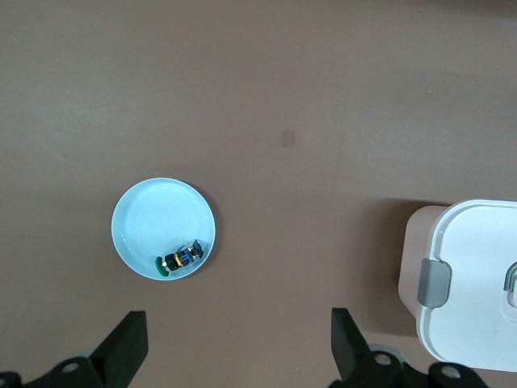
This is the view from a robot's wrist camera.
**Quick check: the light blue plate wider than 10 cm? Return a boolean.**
true

